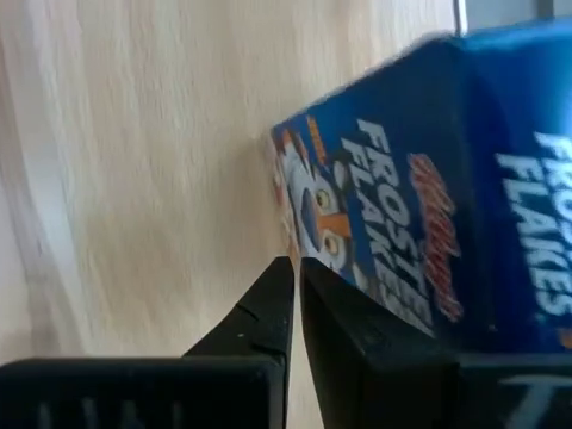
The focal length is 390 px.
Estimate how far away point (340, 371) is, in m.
0.070
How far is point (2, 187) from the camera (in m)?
0.191
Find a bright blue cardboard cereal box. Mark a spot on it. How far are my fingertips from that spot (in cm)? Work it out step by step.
Where the fingertips would meet: at (304, 278), depth ~ 10.9 cm
Bright blue cardboard cereal box: at (461, 168), depth ~ 6.4 cm
Forward = object depth - fingertip depth = 6.4 - 10.9 = -4.5 cm
Right of the fingertips ~ 2.2 cm
Down from the fingertips ~ -2.6 cm
Total distance = sqrt(forward**2 + right**2 + down**2) = sqrt((-4.5)**2 + 2.2**2 + (-2.6)**2) = 5.6 cm
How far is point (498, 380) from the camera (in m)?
0.036
